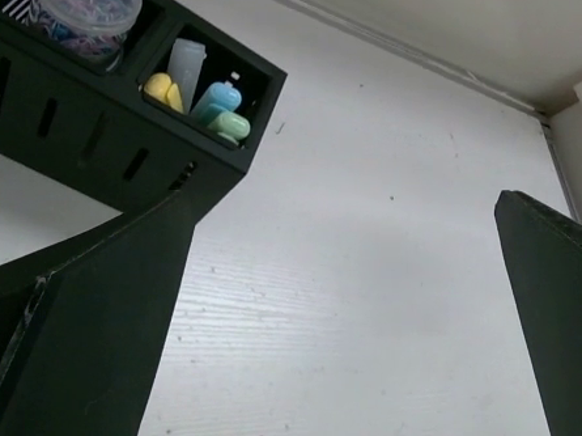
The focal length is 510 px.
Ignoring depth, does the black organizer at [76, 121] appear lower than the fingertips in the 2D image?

no

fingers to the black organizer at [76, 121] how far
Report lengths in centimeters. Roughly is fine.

roughly 26 centimeters

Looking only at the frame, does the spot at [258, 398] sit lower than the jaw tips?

yes

